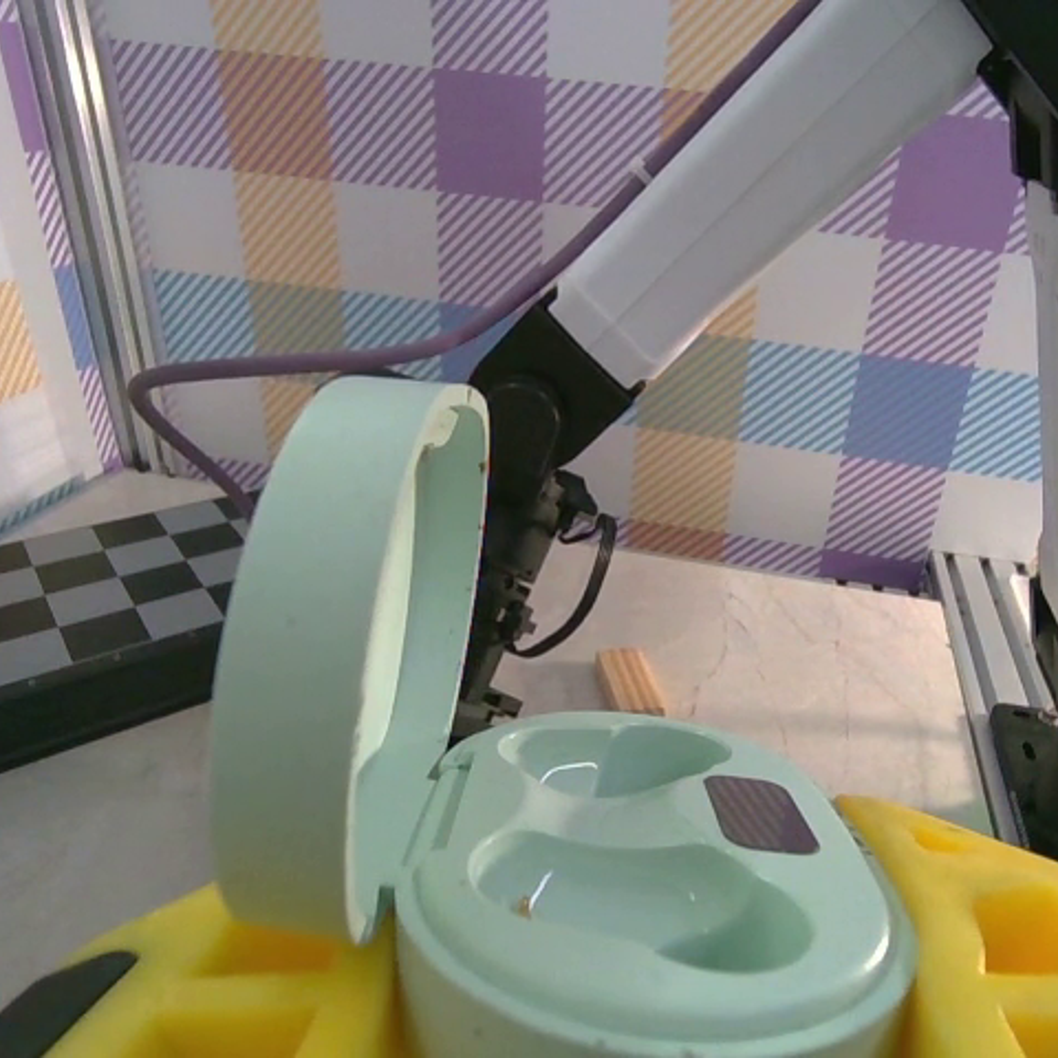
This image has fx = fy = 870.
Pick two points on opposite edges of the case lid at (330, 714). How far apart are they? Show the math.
True span ~ 4.2 cm
Edges: (291, 927), (393, 379)
Apparent span = sqrt((393 - 291)**2 + (927 - 379)**2) = 557 px
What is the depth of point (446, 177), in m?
0.681
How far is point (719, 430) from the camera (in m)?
0.735
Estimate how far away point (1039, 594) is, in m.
0.423
